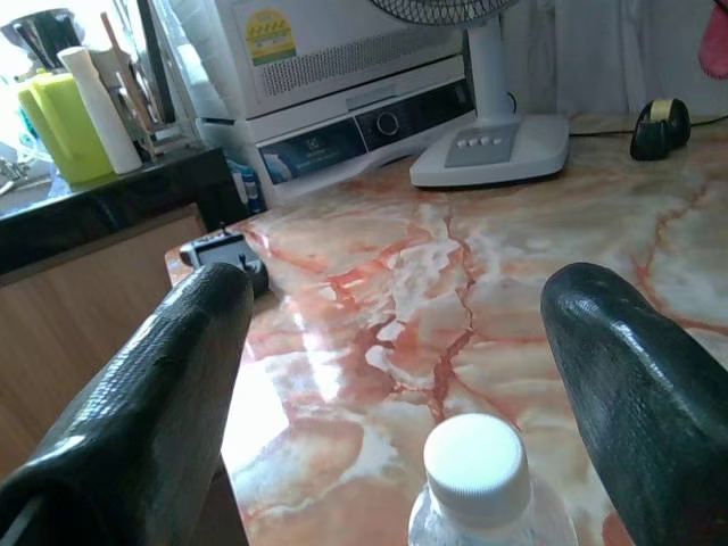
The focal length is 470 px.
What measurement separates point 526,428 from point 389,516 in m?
0.106

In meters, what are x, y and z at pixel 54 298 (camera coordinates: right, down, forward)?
(-0.629, 0.056, 0.933)

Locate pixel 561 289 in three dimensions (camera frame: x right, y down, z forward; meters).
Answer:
(0.041, 0.004, 0.096)

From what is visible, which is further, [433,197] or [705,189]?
[433,197]

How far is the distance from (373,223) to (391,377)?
342 mm

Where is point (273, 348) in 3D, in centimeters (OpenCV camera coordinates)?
(-9.0, 7.7, 45.7)

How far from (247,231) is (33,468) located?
0.763m

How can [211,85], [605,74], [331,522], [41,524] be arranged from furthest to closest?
[211,85], [605,74], [331,522], [41,524]

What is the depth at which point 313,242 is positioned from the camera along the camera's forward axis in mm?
673

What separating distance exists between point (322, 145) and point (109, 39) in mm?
449

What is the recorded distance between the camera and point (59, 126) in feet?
3.032

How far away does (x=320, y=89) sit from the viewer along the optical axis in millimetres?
976

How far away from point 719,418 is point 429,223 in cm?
58.5

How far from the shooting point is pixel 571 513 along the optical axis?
247 millimetres

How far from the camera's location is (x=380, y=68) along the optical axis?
3.396 ft

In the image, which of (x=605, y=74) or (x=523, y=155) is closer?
(x=523, y=155)

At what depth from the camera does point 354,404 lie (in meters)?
0.363

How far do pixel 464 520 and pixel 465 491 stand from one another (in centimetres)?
1.1

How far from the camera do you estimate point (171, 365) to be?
0.219ft

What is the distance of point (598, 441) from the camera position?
0.078 meters

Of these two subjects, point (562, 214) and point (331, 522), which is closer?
point (331, 522)

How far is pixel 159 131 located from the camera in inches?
42.13

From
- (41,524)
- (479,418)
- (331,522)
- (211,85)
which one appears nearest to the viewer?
(41,524)
